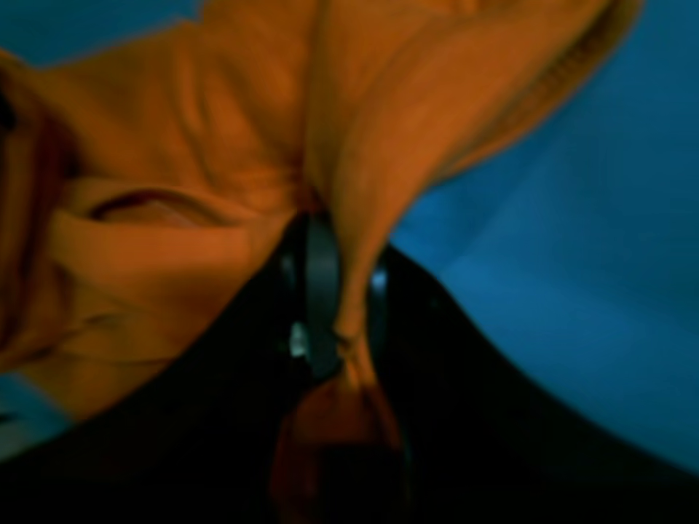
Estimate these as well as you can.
[INFO] camera depth of the spot at pixel (364, 290): 92 millimetres
[INFO] deeper object, the spot at pixel (322, 270) vs the spot at pixel (595, 437): the spot at pixel (322, 270)
[INFO] 3D dist the spot at pixel (352, 324) to the spot at pixel (595, 437): 51 millimetres
[INFO] estimated depth of the spot at pixel (352, 324): 91 millimetres
